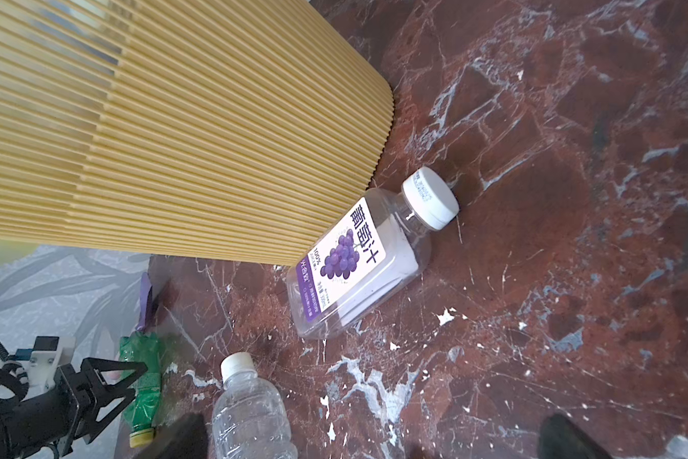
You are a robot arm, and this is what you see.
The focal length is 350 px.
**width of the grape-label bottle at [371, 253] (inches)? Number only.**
2.7

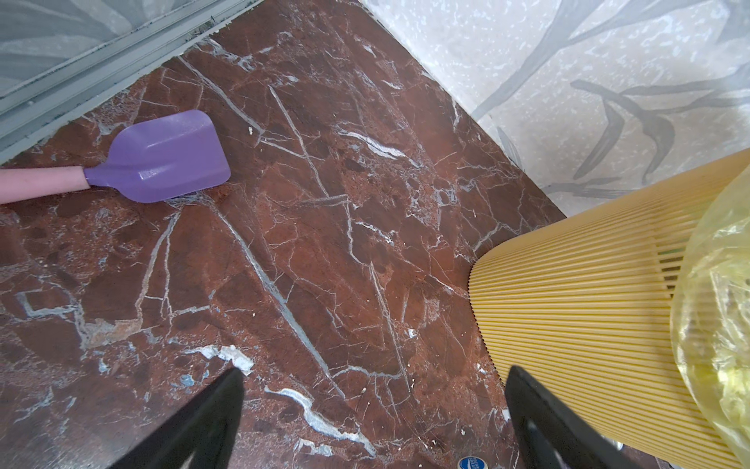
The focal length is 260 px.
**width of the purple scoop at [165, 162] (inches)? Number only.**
2.7

